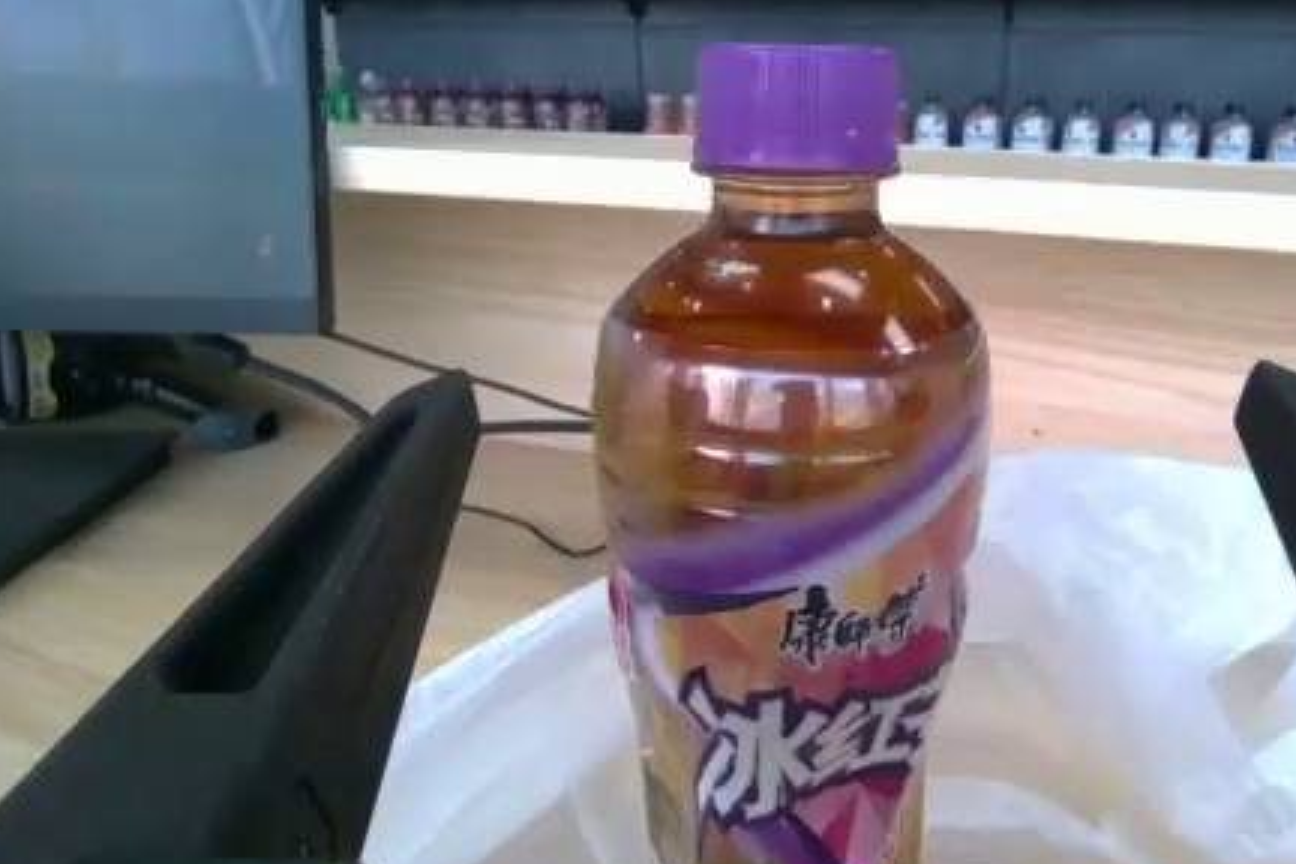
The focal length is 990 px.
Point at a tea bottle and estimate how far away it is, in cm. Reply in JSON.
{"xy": [796, 499], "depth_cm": 12.2}
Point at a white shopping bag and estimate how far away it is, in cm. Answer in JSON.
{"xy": [1192, 646], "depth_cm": 20.1}
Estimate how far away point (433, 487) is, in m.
0.106
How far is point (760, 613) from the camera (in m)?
0.127
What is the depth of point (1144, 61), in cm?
181.1
